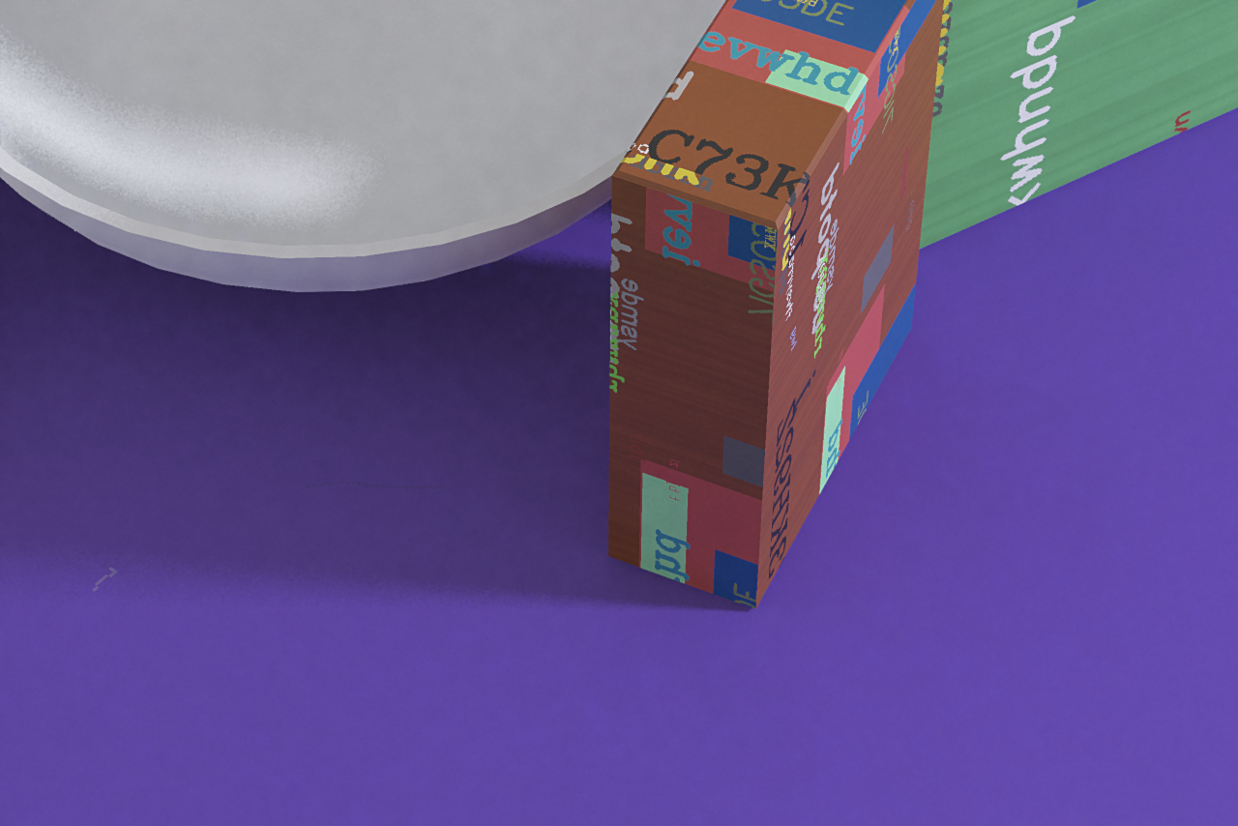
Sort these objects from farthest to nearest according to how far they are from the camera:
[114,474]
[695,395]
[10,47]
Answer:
[10,47] > [114,474] > [695,395]

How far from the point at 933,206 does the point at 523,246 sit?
0.08 meters

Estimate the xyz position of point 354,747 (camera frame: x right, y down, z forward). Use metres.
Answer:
(-0.044, 0.056, 0.620)

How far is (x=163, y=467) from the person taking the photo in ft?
2.17

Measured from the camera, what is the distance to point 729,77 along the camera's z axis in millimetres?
590

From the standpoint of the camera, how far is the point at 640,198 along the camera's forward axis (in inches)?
22.74

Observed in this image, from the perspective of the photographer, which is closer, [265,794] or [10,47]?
[265,794]

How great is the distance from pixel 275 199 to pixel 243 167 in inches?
0.42

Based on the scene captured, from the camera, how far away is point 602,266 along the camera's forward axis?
2.278 feet

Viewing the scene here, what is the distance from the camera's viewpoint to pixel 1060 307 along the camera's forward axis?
0.69 meters

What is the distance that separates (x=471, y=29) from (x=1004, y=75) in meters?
0.12

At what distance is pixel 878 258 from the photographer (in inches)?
25.19

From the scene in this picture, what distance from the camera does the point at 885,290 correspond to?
653 millimetres

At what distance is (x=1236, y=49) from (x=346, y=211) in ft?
0.57

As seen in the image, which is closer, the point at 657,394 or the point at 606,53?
the point at 657,394

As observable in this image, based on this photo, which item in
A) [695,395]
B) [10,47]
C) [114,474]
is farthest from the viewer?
[10,47]

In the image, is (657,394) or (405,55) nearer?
(657,394)

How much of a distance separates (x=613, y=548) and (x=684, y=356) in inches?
2.23

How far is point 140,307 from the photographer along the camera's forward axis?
68.6 centimetres

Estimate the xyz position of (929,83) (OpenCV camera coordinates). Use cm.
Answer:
(5.3, -5.6, 63.3)

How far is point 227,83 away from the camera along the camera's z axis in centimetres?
72.0

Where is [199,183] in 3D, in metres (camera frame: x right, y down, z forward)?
(-0.079, -0.044, 0.702)

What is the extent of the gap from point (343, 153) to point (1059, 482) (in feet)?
0.50
